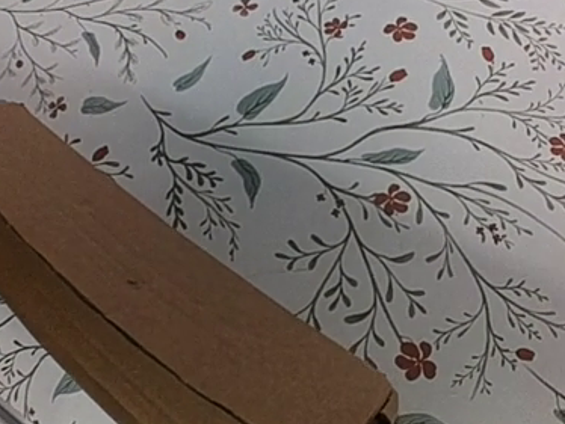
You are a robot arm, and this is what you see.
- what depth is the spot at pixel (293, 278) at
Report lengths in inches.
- 9.2 in or so.
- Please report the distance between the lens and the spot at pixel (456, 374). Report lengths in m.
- Depth: 0.205 m.
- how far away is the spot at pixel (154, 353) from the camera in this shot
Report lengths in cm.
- About 10.3 cm from the camera.
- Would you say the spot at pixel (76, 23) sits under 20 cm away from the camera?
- no
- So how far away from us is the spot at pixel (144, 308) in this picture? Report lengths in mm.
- 114 mm from the camera.
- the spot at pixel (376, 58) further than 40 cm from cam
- no
